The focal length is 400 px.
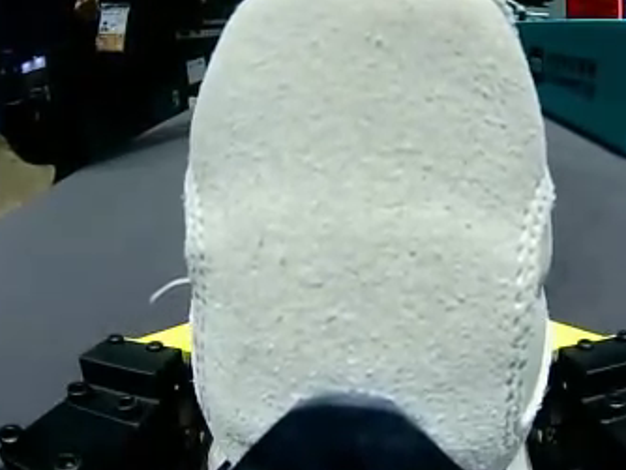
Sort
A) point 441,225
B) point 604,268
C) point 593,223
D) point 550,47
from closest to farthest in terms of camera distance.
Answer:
point 441,225
point 604,268
point 593,223
point 550,47

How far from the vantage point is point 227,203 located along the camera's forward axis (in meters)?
0.063

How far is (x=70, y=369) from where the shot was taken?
0.144m

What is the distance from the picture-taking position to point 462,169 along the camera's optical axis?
0.177ft

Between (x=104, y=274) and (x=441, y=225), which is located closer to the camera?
(x=441, y=225)

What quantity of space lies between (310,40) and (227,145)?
0.83 inches

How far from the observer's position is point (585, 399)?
0.059 metres

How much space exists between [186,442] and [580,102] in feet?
1.639

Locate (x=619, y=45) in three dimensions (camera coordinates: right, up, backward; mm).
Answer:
(302, 181, -274)

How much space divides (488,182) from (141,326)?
167 millimetres

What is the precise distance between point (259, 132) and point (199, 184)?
0.014 m

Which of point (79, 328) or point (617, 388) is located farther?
point (79, 328)

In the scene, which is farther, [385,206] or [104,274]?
[104,274]

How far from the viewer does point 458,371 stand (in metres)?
0.054

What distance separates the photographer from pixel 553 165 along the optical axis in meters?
0.304

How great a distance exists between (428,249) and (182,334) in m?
0.072

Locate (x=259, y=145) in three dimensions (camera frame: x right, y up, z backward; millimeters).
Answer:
(-8, 14, -60)

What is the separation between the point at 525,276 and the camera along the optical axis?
0.177 feet

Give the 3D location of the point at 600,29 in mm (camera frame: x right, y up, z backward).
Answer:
(306, 214, -301)

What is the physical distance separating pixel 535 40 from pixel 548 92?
9.1cm

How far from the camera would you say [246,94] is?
6.0cm

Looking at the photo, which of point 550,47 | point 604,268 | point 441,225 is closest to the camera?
point 441,225

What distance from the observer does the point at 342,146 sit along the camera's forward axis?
57 millimetres
